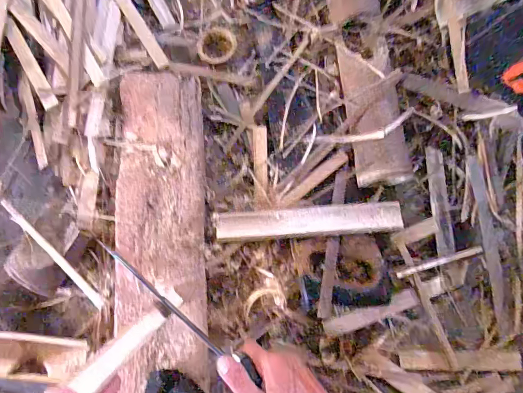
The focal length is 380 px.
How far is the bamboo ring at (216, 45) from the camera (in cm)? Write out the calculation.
Endpoints: (196, 45), (237, 45)
Actual size ≈ 6.3 cm
Size in pixels = 237 - 196 = 41 px
Distance = focal length × actual size / size in pixels = 380 × 6.3 / 41 = 58.4 cm
